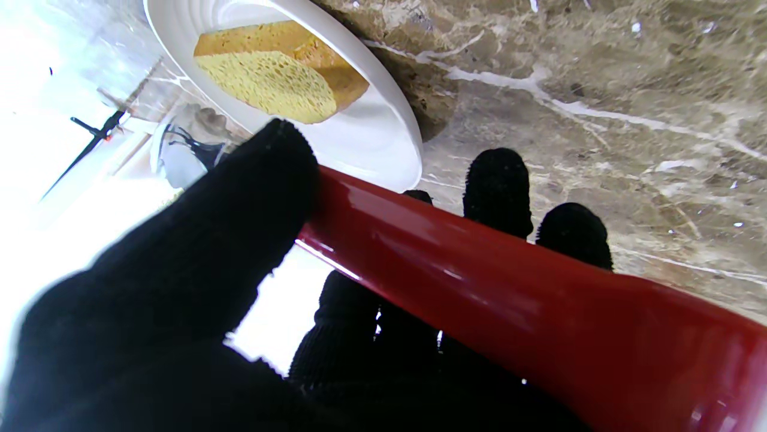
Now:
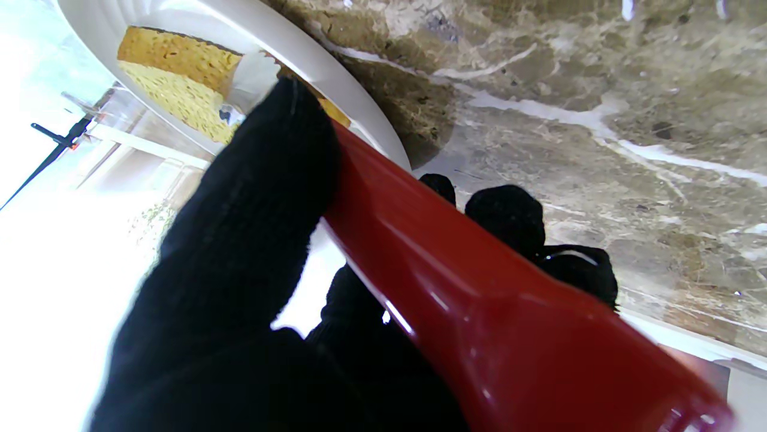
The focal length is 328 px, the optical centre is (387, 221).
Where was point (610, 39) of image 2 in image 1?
[529, 25]
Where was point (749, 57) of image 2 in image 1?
[612, 33]
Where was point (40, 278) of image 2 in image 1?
[82, 254]
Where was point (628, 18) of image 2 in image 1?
[535, 11]
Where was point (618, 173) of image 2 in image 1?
[558, 127]
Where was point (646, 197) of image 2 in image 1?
[582, 147]
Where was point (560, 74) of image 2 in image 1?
[503, 51]
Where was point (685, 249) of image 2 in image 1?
[621, 192]
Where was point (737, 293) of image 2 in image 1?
[671, 231]
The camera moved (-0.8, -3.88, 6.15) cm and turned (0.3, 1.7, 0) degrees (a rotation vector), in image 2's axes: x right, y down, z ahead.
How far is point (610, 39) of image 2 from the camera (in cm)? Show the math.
Same point in image 1: (529, 25)
Lens distortion: small
With the camera's turn undone = (529, 25) rotated by (-0.3, -1.7, 0) degrees = (517, 30)
Shift in x = 517 - 610 = -93 px
Pixels from centre = 517 - 387 = 130 px
Depth = (focal length * move right - pixels from centre * move ahead) / shift = (328 * (-0.8) - 130 * 6.15) / (-93) = (-262.4 - 799.5) / (-93) = -1061.9 / (-93) = 11.4 cm
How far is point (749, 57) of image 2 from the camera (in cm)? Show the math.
Same point in image 1: (612, 33)
Lens distortion: too large to triangulate
Depth by eye ≈ 9.8 cm
